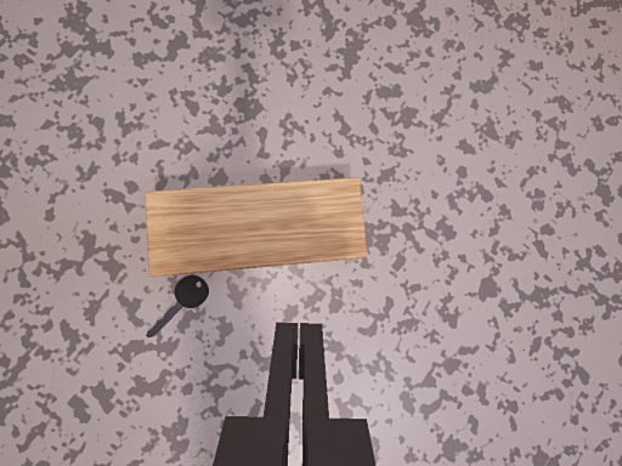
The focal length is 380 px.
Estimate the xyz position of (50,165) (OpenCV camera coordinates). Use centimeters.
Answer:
(-18.3, -4.7, 26.8)

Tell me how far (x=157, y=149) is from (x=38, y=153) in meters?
0.081

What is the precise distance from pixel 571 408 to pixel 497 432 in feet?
0.198

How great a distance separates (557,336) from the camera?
0.943 ft

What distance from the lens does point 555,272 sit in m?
0.293

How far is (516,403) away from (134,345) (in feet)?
0.905

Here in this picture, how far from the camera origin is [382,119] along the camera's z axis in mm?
293

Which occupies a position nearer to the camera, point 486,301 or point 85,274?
point 85,274

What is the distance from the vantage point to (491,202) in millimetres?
294

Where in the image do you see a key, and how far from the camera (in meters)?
[185,299], 0.263 meters

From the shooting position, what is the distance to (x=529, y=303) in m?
0.288

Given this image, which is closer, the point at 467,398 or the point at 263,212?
the point at 263,212

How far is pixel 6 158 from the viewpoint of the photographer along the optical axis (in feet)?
0.871

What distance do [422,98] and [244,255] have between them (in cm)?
18.4

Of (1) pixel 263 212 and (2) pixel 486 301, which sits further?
(2) pixel 486 301

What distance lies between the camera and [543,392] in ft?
0.925

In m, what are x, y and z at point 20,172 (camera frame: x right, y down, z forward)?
(-0.202, -0.042, 0.265)

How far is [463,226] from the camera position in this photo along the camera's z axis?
11.42 inches

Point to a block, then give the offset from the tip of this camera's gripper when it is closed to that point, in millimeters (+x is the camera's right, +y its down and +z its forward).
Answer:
(254,226), offset (-31, -56, 65)
